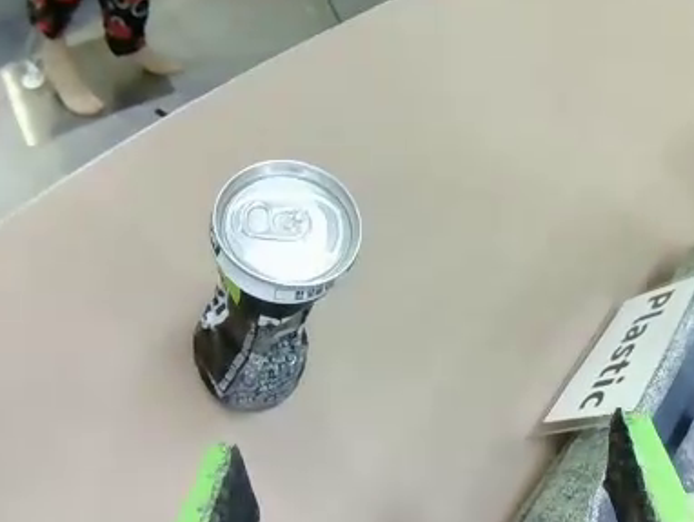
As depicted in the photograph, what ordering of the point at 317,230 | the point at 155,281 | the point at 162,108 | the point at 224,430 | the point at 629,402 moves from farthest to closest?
the point at 162,108 > the point at 155,281 > the point at 224,430 > the point at 629,402 > the point at 317,230

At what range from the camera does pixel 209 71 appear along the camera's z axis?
1.62m

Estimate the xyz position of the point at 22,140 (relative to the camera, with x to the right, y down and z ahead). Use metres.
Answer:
(-0.762, -0.280, 1.402)

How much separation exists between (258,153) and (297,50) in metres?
0.10

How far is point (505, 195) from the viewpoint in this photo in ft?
1.41

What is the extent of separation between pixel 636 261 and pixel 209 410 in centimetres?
29.9

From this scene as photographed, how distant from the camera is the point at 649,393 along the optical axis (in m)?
0.27

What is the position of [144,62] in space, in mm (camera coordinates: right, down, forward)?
(-505, -486, 1531)

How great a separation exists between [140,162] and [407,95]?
192 millimetres

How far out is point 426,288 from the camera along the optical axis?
0.38 metres

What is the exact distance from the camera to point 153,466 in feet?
0.98

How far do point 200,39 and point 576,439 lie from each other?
1.59 meters

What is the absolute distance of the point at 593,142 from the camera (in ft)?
1.57

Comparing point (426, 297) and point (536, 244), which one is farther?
point (536, 244)

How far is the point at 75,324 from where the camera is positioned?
0.33 meters

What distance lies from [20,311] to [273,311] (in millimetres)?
173

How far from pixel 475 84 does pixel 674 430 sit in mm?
286

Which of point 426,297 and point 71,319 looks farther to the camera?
point 426,297

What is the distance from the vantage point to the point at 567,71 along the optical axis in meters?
0.52

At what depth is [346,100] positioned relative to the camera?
443 millimetres

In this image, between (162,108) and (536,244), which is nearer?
(536,244)

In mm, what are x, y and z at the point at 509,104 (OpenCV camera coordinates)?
(121, -118, 476)

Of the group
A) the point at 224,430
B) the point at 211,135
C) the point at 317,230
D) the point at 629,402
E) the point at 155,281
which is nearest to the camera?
the point at 317,230
